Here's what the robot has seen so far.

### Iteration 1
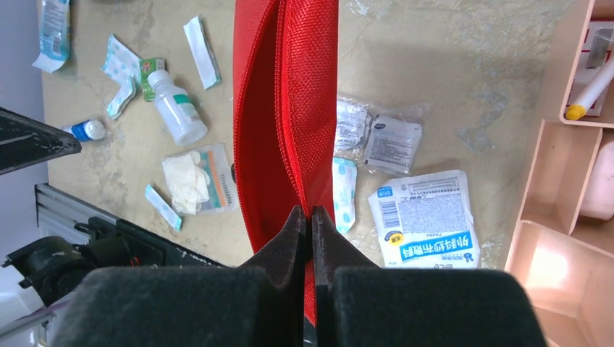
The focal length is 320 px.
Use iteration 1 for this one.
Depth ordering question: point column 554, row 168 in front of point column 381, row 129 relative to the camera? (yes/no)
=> Yes
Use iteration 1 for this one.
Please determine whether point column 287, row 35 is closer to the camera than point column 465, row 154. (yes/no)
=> Yes

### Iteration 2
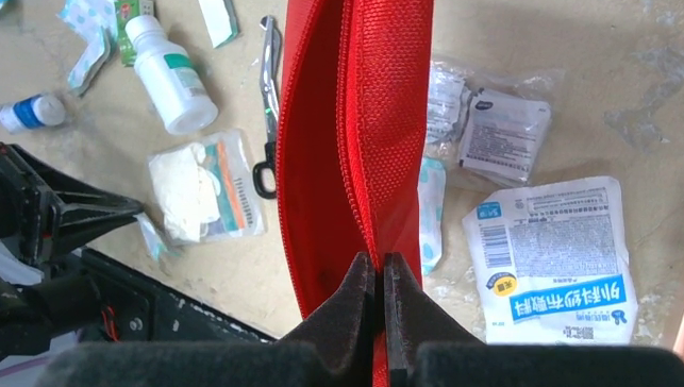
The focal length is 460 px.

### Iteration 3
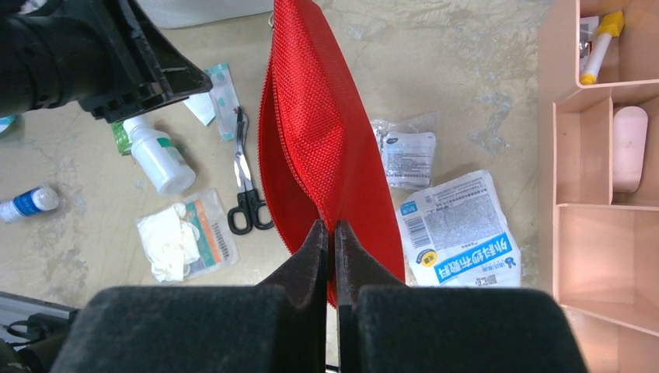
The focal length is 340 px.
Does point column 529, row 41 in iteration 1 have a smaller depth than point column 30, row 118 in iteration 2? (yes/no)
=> Yes
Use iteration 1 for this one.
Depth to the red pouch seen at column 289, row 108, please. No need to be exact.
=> 12 cm

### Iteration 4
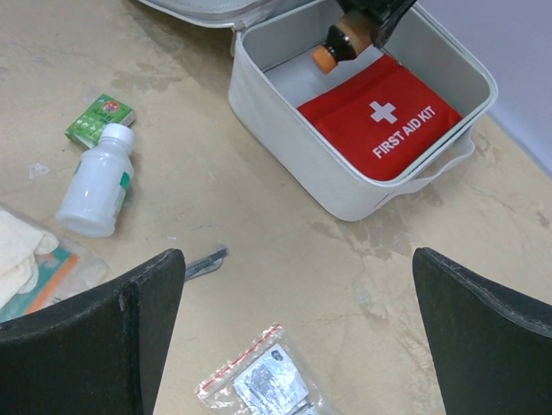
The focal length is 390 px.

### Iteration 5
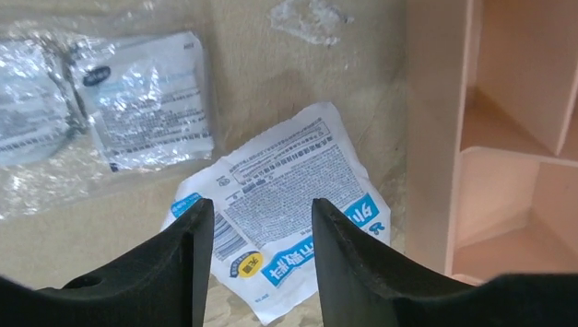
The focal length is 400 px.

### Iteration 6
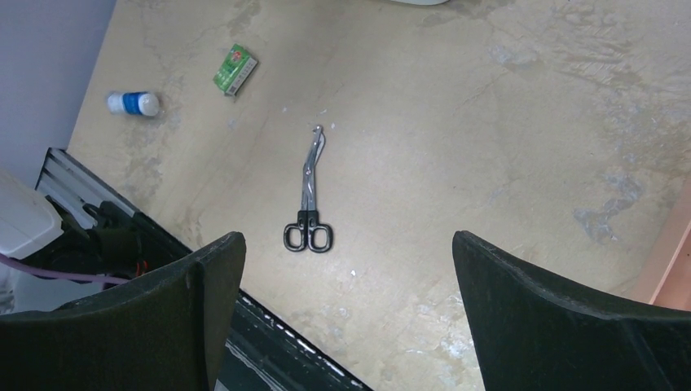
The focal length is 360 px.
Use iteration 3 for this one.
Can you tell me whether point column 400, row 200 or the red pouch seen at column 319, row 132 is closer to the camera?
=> The red pouch seen at column 319, row 132
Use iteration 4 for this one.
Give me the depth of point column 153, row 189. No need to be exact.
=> 39 cm
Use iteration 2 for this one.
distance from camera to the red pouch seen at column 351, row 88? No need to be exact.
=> 12 cm
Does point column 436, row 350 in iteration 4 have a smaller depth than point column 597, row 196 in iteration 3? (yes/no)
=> Yes
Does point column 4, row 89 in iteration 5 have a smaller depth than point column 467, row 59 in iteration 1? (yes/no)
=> Yes
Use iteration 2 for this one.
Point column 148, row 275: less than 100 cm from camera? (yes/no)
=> Yes
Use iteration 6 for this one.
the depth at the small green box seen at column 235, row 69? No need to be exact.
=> 44 cm
